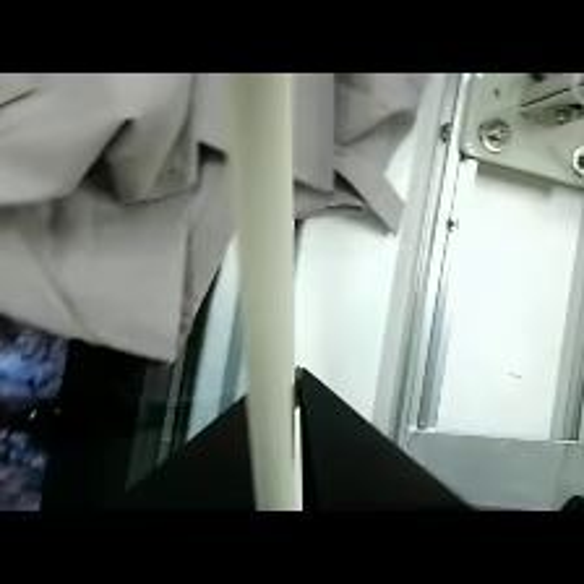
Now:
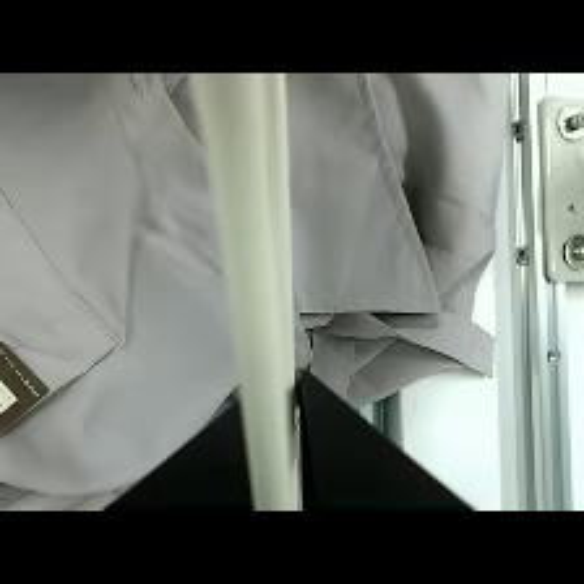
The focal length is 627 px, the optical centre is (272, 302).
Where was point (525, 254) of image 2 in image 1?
[446, 129]
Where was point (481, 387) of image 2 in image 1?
[382, 240]
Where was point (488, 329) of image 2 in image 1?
[401, 193]
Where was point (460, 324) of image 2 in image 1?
[369, 169]
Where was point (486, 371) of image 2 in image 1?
[392, 226]
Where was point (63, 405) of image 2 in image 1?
out of view
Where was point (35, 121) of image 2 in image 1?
out of view
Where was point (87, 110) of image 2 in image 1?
out of view
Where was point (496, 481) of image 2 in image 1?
[382, 329]
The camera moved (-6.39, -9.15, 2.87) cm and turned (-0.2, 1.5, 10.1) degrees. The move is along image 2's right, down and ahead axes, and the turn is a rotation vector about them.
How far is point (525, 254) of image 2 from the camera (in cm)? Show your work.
Match in image 1: (446, 129)
Lens distortion: small
Corrected for the turn = (446, 129) rotated by (0.2, -1.5, -10.1) degrees = (396, 101)
Disparity in y = 101 - 254 = -153 px
Pixels from centre = 101 - 302 = -201 px
Depth = (focal length × move down - pixels from centre × move ahead) / disparity = (627 × (-9.15) - (-201) × 2.87) / (-153) = (-5737.05 - (-576.87)) / (-153) = -5160.18 / (-153) = 33.7 cm
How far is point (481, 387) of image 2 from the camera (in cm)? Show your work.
Match in image 1: (382, 240)
Lens distortion: small
Corrected for the turn = (382, 240) rotated by (0.2, -1.5, -10.1) degrees = (353, 221)
Disparity in y = 221 - 387 = -166 px
Pixels from centre = 221 - 302 = -81 px
Depth = (focal length × move down - pixels from centre × move ahead) / disparity = (627 × (-9.15) - (-81) × 2.87) / (-166) = (-5737.05 - (-232.47)) / (-166) = -5504.58 / (-166) = 33.2 cm
